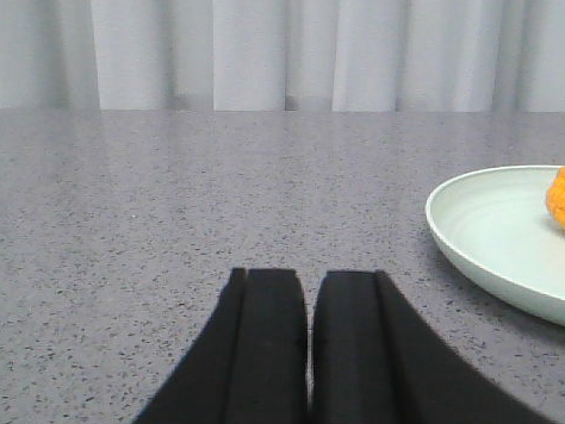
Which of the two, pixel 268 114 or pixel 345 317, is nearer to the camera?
pixel 345 317

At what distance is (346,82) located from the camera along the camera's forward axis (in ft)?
2.24

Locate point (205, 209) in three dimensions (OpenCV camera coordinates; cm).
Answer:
(-5.5, -0.2, 42.4)

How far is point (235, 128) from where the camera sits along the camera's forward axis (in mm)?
640

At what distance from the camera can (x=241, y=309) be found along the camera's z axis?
101 millimetres

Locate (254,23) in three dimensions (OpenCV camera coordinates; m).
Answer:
(-0.033, -0.220, 0.671)

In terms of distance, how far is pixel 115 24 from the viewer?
683 millimetres

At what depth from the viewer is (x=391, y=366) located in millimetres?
88

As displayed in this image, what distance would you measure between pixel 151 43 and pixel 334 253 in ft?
1.48

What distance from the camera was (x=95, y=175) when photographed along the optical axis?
498mm

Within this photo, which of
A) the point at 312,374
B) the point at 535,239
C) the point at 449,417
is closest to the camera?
the point at 449,417

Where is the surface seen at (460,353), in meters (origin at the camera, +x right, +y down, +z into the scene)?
(0.080, 0.063, 0.262)

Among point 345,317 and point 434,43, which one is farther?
point 434,43

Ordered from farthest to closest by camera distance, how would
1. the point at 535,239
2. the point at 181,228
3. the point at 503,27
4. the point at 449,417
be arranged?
the point at 503,27
the point at 181,228
the point at 535,239
the point at 449,417

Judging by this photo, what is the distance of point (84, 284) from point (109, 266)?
21 mm

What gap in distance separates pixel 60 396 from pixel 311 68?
1.736ft

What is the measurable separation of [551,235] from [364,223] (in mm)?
118

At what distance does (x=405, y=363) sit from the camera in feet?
0.27

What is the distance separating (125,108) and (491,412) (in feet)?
2.31

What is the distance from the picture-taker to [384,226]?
389 mm

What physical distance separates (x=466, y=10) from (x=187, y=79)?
1.126 feet

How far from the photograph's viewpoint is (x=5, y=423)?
0.762ft

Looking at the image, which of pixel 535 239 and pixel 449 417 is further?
pixel 535 239
